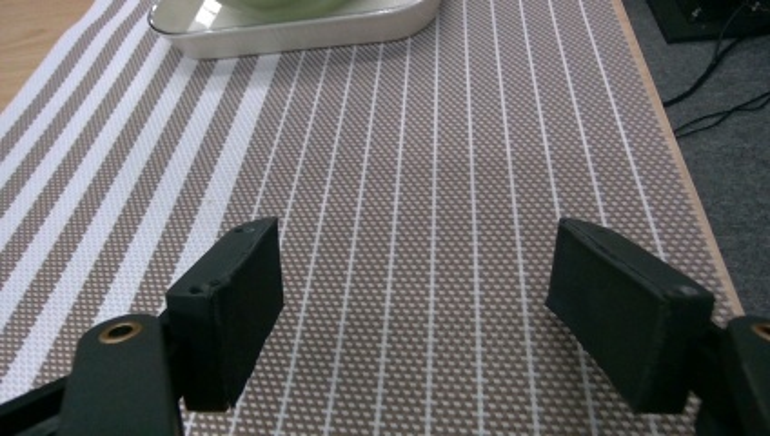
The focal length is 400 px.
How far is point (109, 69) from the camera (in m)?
0.21
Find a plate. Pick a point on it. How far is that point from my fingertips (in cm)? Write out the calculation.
Where the fingertips would meet: pixel (415, 248), depth ≈ 11.2 cm
Plate: pixel (300, 28), depth ≈ 17.8 cm
Forward = object depth - fingertip depth = 17.8 - 11.2 = 6.6 cm
Right of the fingertips ≈ -4.6 cm
Down from the fingertips ≈ -9.5 cm
Total distance = sqrt(forward^2 + right^2 + down^2) = sqrt(6.6^2 + (-4.6)^2 + (-9.5)^2) = 12.4 cm
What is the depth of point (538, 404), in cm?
9.7
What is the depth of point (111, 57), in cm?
21.8
